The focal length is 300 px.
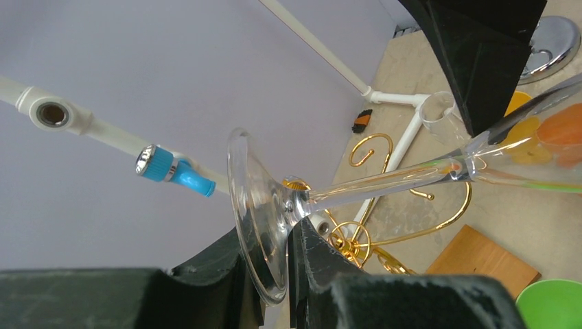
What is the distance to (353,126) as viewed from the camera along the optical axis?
2.793ft

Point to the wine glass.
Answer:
(384, 181)

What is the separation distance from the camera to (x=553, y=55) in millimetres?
530

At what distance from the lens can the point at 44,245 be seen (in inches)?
19.54

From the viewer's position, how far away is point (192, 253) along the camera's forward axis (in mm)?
633

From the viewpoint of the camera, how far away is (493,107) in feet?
0.547

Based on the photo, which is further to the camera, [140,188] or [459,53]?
[140,188]

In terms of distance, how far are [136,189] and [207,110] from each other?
0.211m

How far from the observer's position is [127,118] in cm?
55.0

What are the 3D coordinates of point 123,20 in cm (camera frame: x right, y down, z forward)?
(-31.3, -26.5, 53.3)

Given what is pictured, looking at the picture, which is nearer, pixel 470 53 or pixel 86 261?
pixel 470 53

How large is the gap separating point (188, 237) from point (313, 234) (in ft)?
1.916

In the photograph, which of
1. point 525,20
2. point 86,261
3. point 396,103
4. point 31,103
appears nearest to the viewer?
point 525,20

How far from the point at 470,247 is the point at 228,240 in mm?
510

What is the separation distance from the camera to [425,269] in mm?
544

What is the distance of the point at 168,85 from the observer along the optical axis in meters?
0.583

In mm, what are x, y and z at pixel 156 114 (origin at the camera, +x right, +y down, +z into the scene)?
(-270, -99, 576)

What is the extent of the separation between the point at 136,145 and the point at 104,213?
228 mm
